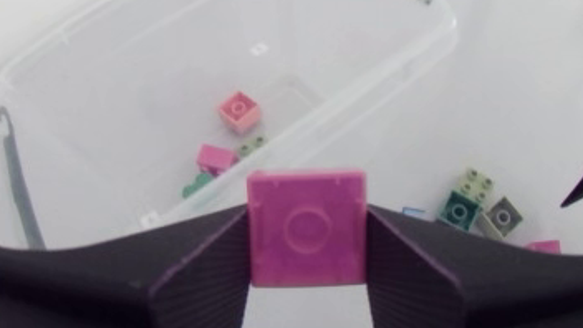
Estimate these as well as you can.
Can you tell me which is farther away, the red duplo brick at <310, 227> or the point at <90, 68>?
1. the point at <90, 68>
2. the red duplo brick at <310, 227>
1
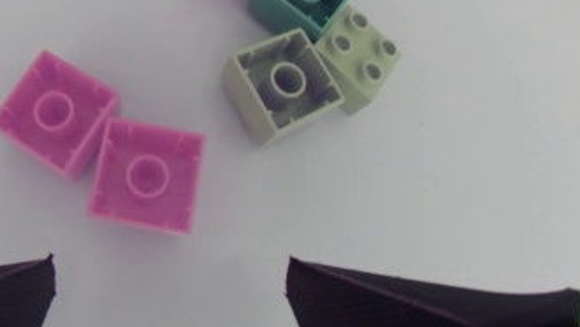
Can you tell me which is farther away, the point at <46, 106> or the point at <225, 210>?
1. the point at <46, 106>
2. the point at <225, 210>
2
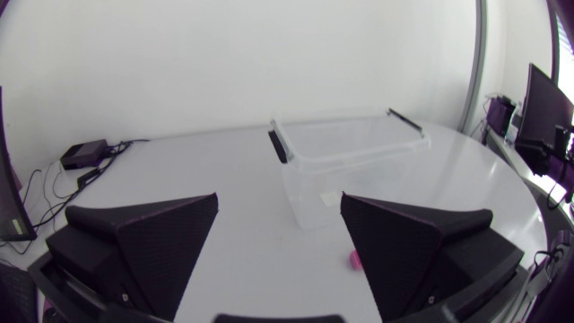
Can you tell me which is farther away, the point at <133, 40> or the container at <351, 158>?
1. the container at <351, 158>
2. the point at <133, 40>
2
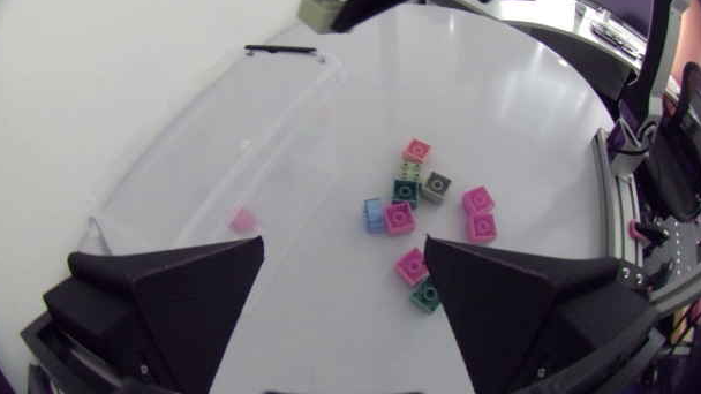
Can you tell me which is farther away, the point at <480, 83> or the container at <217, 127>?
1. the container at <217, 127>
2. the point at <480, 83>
2
